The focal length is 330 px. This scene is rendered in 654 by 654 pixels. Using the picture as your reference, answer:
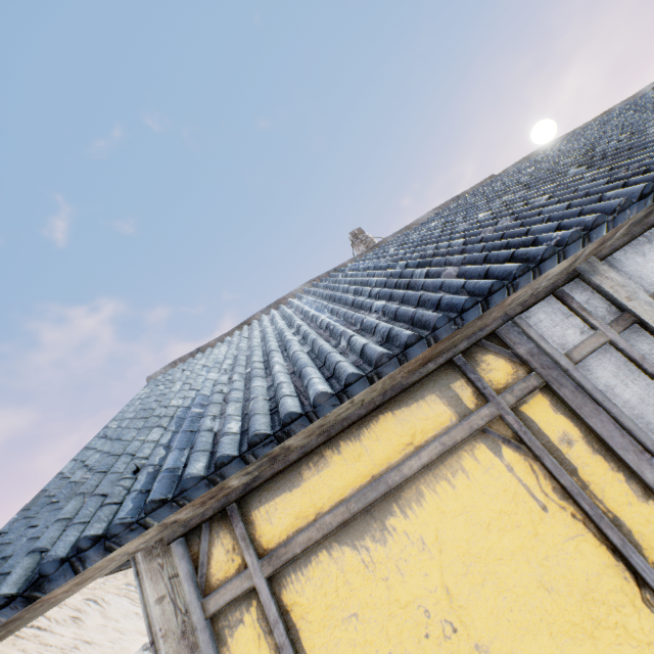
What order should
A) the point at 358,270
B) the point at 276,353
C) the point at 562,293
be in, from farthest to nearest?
the point at 358,270
the point at 276,353
the point at 562,293

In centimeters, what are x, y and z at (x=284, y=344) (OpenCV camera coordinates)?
(-41, 17, 315)

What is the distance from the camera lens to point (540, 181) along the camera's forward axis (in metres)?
3.89

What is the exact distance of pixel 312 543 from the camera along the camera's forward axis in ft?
6.28

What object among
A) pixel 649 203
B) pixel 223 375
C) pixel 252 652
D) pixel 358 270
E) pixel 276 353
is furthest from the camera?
pixel 358 270

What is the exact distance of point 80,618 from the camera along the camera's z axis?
68812 mm

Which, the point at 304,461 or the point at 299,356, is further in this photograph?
the point at 299,356

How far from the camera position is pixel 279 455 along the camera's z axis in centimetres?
190

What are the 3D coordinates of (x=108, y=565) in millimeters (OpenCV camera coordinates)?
(-1180, 1290, 1769)

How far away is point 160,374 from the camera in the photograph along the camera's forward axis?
5.75 m

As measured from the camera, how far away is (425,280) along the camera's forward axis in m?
2.46

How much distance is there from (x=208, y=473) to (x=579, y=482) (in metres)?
2.06

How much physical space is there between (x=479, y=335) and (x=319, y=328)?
1.39 meters

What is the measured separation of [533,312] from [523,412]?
75 cm

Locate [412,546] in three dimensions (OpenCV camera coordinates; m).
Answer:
(0.49, 1.25, 1.86)

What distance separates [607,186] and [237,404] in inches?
116

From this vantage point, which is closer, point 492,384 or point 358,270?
point 492,384

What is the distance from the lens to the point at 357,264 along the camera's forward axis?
220 inches

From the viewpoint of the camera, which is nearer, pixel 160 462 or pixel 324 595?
pixel 324 595

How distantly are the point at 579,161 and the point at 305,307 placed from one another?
3.51m

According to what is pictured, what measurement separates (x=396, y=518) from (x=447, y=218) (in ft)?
15.2

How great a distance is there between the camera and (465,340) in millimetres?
2297

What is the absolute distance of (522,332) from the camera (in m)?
2.30
